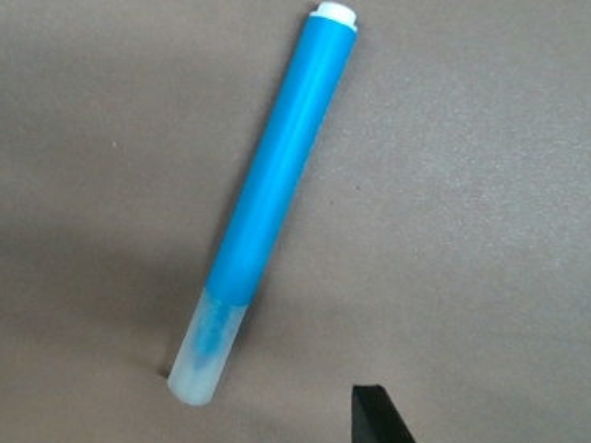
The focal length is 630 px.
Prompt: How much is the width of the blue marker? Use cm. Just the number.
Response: 1.5

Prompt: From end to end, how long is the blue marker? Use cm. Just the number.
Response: 13.3

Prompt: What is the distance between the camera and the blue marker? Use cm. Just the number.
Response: 18.5

